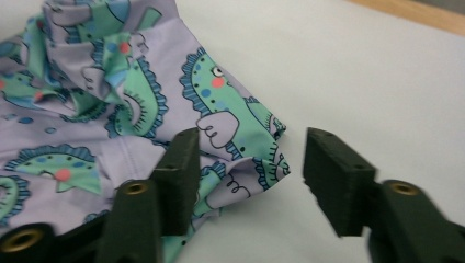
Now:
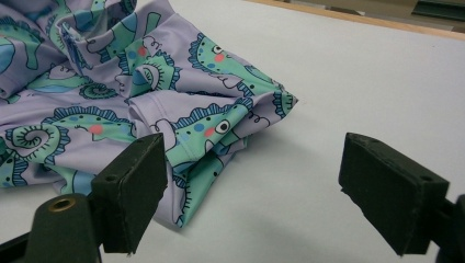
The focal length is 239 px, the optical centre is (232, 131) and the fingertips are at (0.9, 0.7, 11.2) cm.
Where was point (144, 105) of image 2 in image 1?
[112, 160]
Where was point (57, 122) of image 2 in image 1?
[22, 165]
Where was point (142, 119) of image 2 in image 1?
[108, 177]
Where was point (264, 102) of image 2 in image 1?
[244, 168]
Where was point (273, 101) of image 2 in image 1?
[256, 168]
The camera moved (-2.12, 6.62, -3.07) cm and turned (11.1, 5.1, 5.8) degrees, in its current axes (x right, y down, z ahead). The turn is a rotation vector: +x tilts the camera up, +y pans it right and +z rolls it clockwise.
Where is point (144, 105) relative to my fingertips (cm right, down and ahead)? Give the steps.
In image 1: (112, 160)
Lens distortion: small
Corrected for the turn = (112, 160) rotated by (-11.1, -5.1, -5.8) degrees = (83, 226)
Parallax in y = 226 - 105 = 121 px
Pixels from centre = 226 - 131 = 95 px
Depth = (focal length · move down - pixels from centre · move ahead) / parallax = (239 · 6.62 - 95 · (-3.07)) / 121 = (1582.18 - (-291.65)) / 121 = 1873.83 / 121 = 15.5 cm
Right of the camera = (x - centre x) · depth / focal length = (144 - 232) · 15.5 / 239 = -5.7 cm
Down from the camera = (y - centre y) · depth / focal length = (105 - 131) · 15.5 / 239 = -1.7 cm
From the fingertips = (right, down, depth) - fingertips = (-5.7, -1.7, 15.5) - (0.9, 0.7, 11.2) = (-6.6, -2.4, 4.3) cm
Between the fingers? no
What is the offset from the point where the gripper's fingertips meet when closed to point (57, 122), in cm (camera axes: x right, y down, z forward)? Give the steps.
In image 1: (22, 165)
Lens distortion: small
Corrected for the turn = (22, 165) rotated by (-11.1, -5.1, -5.8) degrees = (-26, 246)
Parallax in y = 246 - 122 = 124 px
Pixels from centre = 246 - 131 = 115 px
Depth = (focal length · move down - pixels from centre · move ahead) / parallax = (239 · 6.62 - 115 · (-3.07)) / 124 = (1582.18 - (-353.05)) / 124 = 1935.23 / 124 = 15.6 cm
Right of the camera = (x - centre x) · depth / focal length = (57 - 232) · 15.6 / 239 = -11.4 cm
Down from the camera = (y - centre y) · depth / focal length = (122 - 131) · 15.6 / 239 = -0.6 cm
From the fingertips = (right, down, depth) - fingertips = (-11.4, -0.6, 15.6) - (0.9, 0.7, 11.2) = (-12.3, -1.3, 4.4) cm
Between the fingers? no
